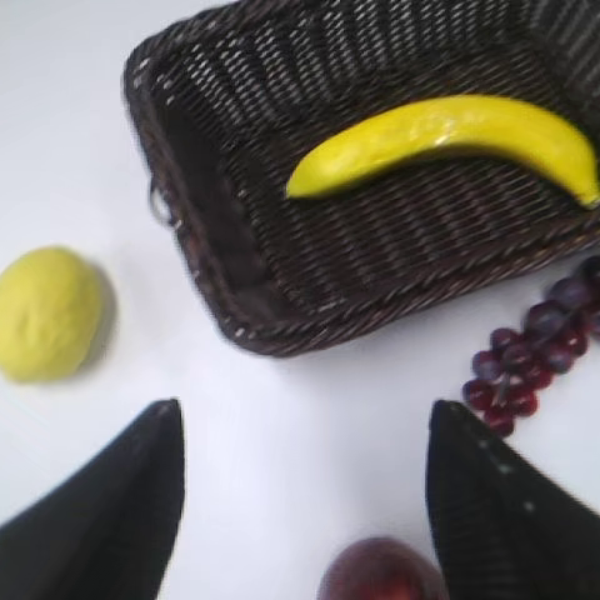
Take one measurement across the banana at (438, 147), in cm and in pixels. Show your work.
Real size ≈ 16.8 cm
Endpoints: (320, 144), (595, 153)
Size in the image = sqrt((595 - 320)^2 + (153 - 144)^2) = 275 px
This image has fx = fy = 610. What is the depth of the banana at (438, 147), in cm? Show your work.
Distance = focal length * real size / size in the image = 610 * 16.8 / 275 = 37.3 cm
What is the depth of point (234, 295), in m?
0.320
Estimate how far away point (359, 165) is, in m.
0.372
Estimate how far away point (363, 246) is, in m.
0.404
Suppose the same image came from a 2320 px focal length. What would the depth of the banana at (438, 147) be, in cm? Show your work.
Distance = focal length * real size / size in the image = 2320 * 16.8 / 275 = 141.7 cm
